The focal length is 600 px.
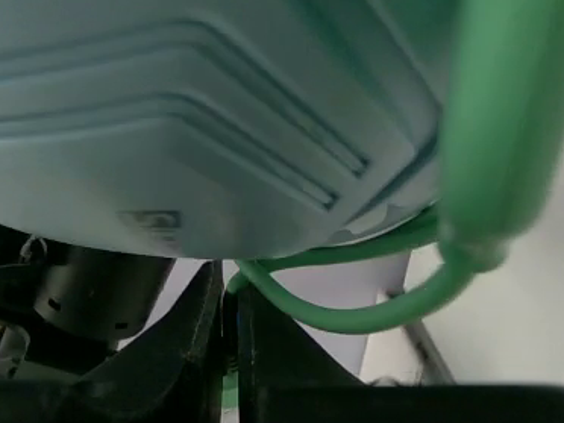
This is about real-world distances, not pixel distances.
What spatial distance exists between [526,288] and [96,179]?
1.219 ft

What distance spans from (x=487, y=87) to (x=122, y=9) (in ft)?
0.139

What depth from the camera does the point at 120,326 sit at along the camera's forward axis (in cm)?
25.9

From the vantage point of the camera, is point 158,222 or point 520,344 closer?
point 158,222

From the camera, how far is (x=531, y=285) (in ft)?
1.299

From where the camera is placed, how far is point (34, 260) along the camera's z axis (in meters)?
0.241

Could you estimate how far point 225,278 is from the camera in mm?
132

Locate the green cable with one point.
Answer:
[376, 310]

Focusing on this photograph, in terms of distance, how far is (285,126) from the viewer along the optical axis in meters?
0.082

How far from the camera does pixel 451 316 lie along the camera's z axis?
1.741 feet

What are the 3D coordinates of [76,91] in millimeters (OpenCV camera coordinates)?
(-26, -15, 73)

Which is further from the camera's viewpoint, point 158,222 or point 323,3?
point 158,222

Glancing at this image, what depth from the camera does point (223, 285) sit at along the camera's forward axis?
4.97 inches

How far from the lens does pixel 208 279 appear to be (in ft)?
0.422

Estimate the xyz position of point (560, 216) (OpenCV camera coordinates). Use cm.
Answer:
(17.0, 0.3, 37.3)

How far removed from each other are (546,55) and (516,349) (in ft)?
1.249

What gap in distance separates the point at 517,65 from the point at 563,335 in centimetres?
33.0

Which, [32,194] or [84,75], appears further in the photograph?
[32,194]
